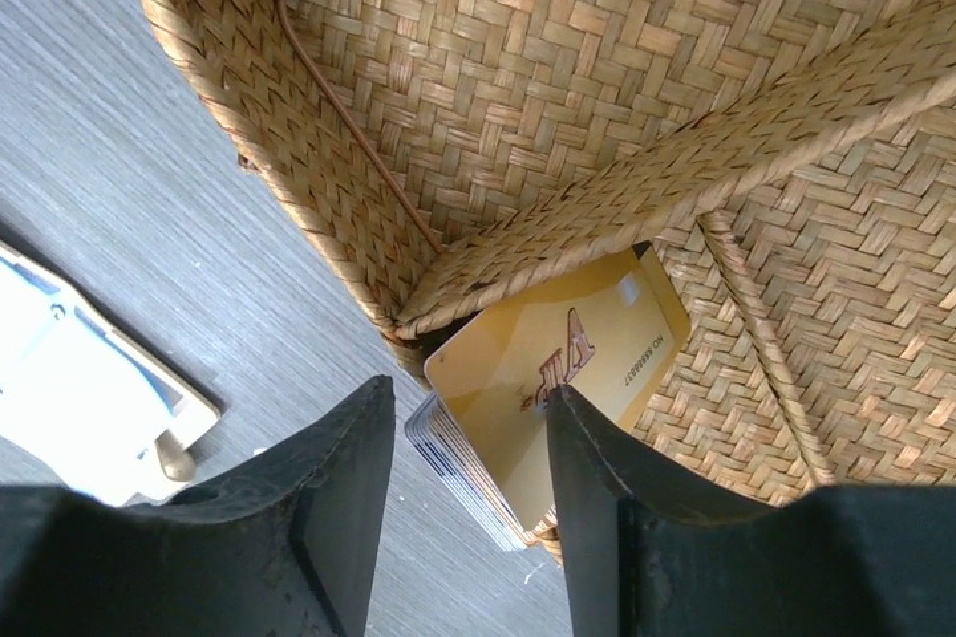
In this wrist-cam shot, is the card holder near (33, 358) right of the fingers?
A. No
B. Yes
A.
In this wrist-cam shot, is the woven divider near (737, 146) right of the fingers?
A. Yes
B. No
A.
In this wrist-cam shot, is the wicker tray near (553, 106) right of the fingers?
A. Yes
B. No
A.
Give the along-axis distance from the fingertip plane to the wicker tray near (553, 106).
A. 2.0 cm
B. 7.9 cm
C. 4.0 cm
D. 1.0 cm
B.
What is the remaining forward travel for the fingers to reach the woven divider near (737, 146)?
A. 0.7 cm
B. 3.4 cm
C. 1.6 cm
B.
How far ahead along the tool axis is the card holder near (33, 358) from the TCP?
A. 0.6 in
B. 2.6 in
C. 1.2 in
B.
